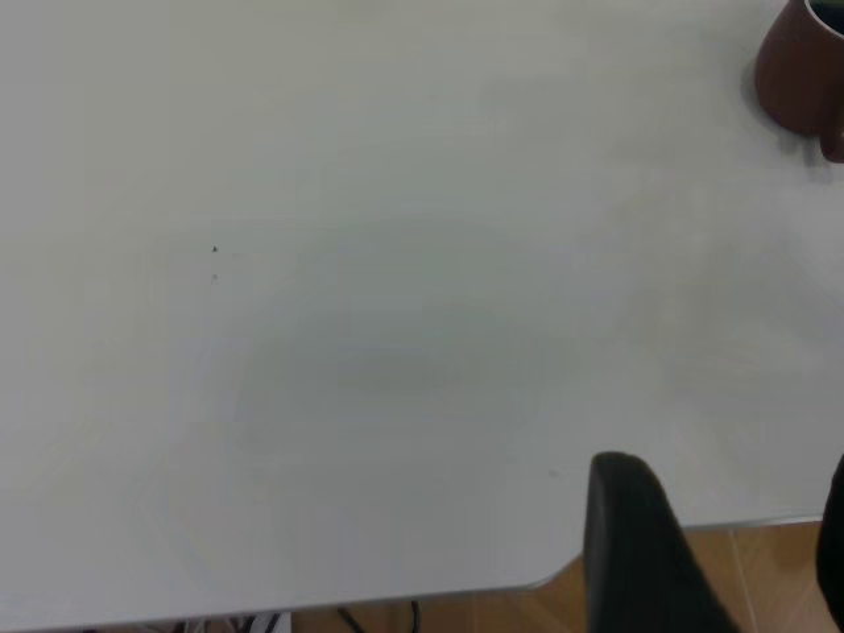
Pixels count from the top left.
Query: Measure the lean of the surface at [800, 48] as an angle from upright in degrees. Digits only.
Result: 3
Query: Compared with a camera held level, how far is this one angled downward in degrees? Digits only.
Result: 64
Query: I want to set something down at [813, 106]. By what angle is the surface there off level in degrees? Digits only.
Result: 89
